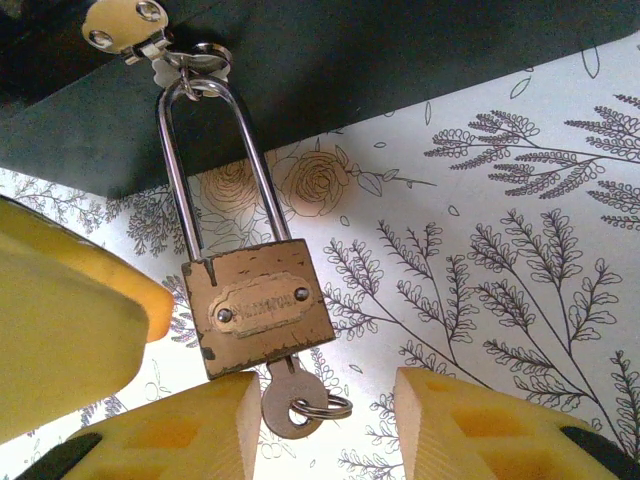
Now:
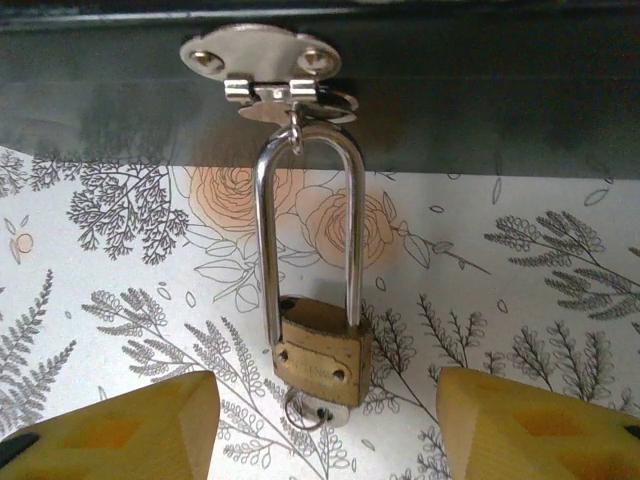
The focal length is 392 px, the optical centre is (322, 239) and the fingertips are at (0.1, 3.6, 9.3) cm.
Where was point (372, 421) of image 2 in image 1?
[356, 345]
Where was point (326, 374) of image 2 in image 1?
[288, 300]
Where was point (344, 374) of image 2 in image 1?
[306, 291]
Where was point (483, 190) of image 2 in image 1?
[416, 116]
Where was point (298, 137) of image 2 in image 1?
[188, 88]
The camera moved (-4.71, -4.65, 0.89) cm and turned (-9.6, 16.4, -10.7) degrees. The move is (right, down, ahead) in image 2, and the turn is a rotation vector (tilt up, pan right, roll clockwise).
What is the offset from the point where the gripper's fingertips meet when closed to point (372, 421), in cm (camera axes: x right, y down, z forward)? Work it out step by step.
Match in image 1: (356, 345)
Lens distortion: small
Corrected for the turn = (356, 345) rotated by (9.6, -16.4, 10.7) degrees = (230, 272)
Shift in y = 272 - 421 = -149 px
Pixels from centre = 272 - 239 = 33 px
Depth = (focal length · move down - pixels from centre · move ahead) / shift = (392 · (-4.65) - 33 · 0.89) / (-149) = (-1822.8 - 29.37) / (-149) = -1852.17 / (-149) = 12.4 cm
Right of the camera = (x - centre x) · depth / focal length = (372 - 322) · 12.4 / 392 = 1.6 cm
Down from the camera = (y - centre y) · depth / focal length = (421 - 239) · 12.4 / 392 = 5.8 cm
Offset = (right, down, depth) - fingertips = (1.6, 5.8, 12.4) - (0.1, 3.6, 9.3) = (1.5, 2.2, 3.1) cm
Between the fingers? no
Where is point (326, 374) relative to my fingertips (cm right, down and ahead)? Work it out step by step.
Match in image 1: (288, 300)
Lens distortion: small
Corrected for the turn = (288, 300) rotated by (9.6, -16.4, 10.7) degrees = (165, 217)
Shift in x = 165 - 326 = -161 px
Pixels from centre = 165 - 322 = -157 px
Depth = (focal length · move right - pixels from centre · move ahead) / shift = (392 · (-4.71) - (-157) · 0.89) / (-161) = (-1846.32 - (-139.73)) / (-161) = -1706.59 / (-161) = 10.6 cm
Right of the camera = (x - centre x) · depth / focal length = (326 - 322) · 10.6 / 392 = 0.1 cm
Down from the camera = (y - centre y) · depth / focal length = (374 - 239) · 10.6 / 392 = 3.7 cm
Offset = (right, down, depth) - fingertips = (0.1, 3.7, 10.6) - (0.1, 3.6, 9.3) = (0.0, 0.1, 1.3) cm
Between the fingers? maybe
